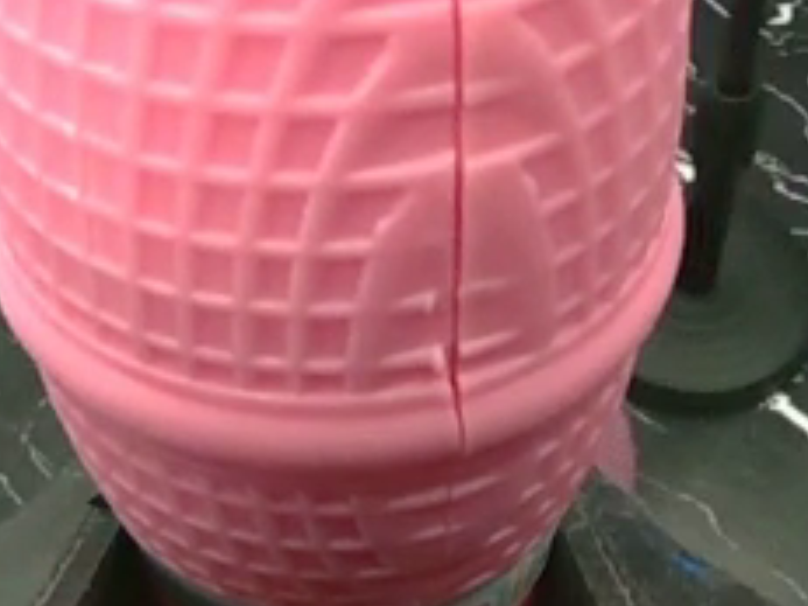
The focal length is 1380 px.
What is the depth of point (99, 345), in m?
0.08
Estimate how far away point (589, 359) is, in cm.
8.0
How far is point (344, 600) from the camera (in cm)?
9.3
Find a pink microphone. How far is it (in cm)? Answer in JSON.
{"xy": [323, 61], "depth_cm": 6.4}
